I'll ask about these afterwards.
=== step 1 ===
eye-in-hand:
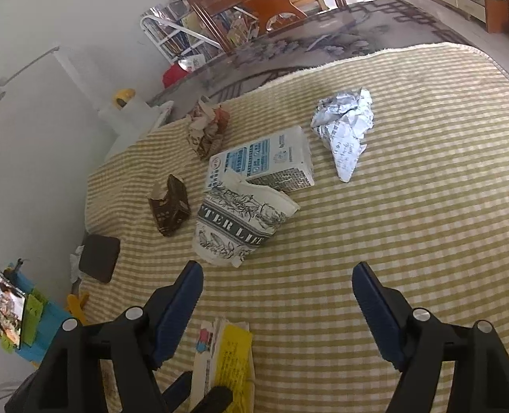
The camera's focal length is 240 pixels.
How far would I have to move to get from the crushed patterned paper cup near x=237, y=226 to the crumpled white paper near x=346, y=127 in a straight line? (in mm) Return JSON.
{"result_mm": 126}
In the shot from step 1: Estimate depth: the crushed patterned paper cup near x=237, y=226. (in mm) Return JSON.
{"result_mm": 201}
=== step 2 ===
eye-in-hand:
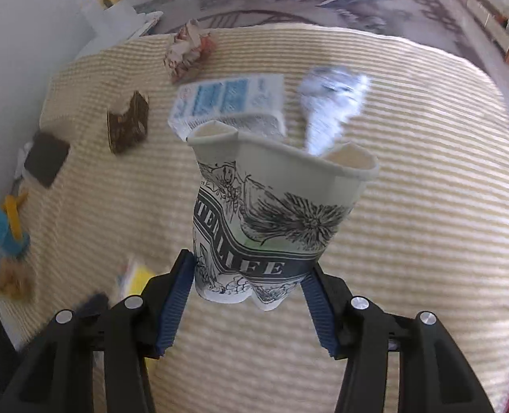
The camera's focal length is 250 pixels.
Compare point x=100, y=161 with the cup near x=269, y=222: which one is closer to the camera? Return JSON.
{"result": "cup near x=269, y=222"}
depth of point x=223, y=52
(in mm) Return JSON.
{"result_mm": 295}
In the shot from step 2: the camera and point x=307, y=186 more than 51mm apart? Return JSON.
{"result": true}
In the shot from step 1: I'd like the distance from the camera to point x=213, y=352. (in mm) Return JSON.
{"result_mm": 168}
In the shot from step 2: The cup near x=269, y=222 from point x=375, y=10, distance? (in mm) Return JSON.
{"result_mm": 447}
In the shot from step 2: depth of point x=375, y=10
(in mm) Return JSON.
{"result_mm": 283}
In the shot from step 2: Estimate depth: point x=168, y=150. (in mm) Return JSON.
{"result_mm": 253}
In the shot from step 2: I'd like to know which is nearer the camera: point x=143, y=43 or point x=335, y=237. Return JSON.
{"result": "point x=335, y=237"}
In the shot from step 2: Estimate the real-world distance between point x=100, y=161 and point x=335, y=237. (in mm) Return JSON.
{"result_mm": 294}
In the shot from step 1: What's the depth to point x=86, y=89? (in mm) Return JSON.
{"result_mm": 458}
